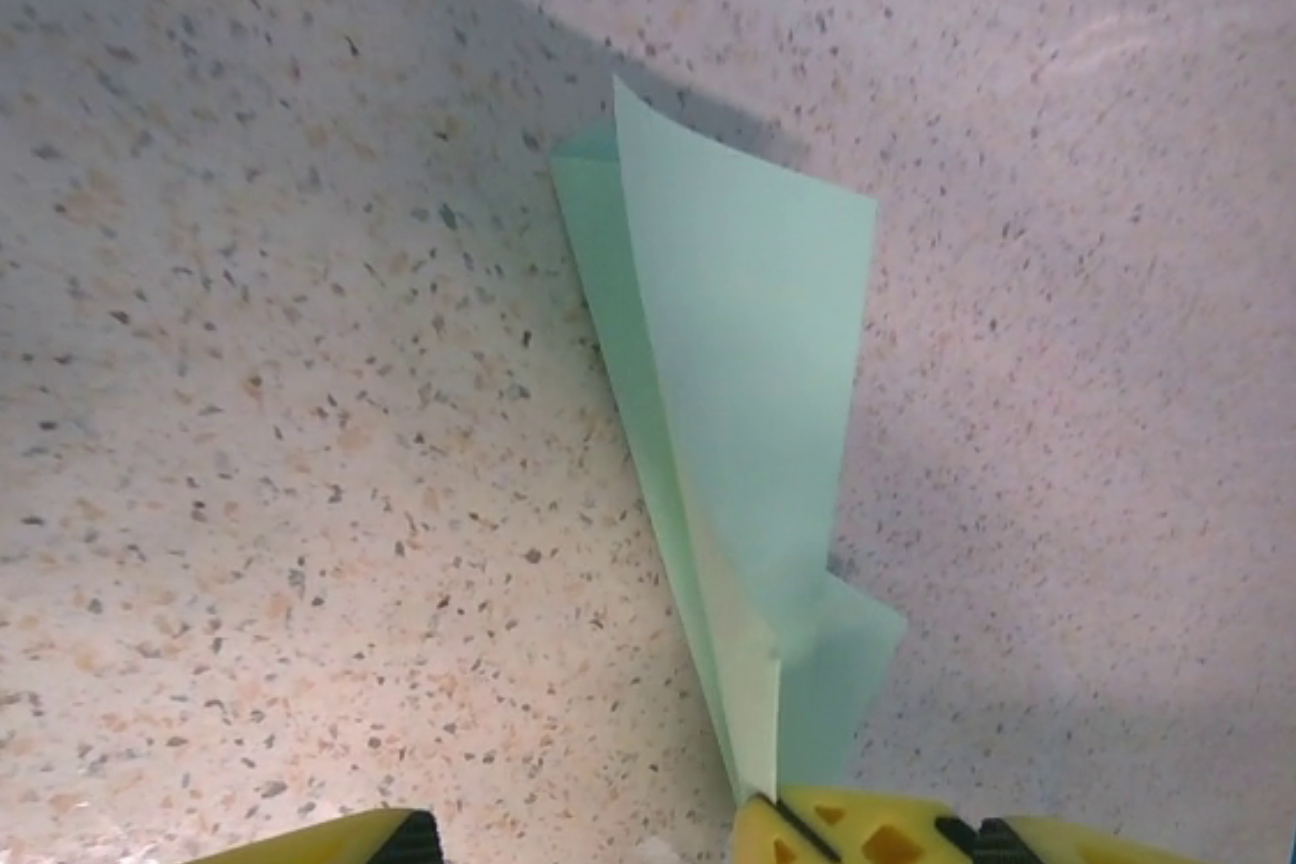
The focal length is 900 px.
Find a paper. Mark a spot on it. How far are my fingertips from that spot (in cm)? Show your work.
Where the fingertips would meet: pixel (707, 855), depth ≈ 9.3 cm
Paper: pixel (724, 262), depth ≈ 22.3 cm
Ahead = object depth - fingertip depth = 22.3 - 9.3 = 13.0 cm
Right of the fingertips ≈ 0.6 cm
Down from the fingertips ≈ -9.9 cm
Distance = √(ahead² + right² + down²) = √(13.0² + 0.6² + (-9.9)²) = 16.4 cm
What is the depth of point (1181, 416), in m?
0.390
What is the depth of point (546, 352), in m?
0.201
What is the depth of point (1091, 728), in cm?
37.1
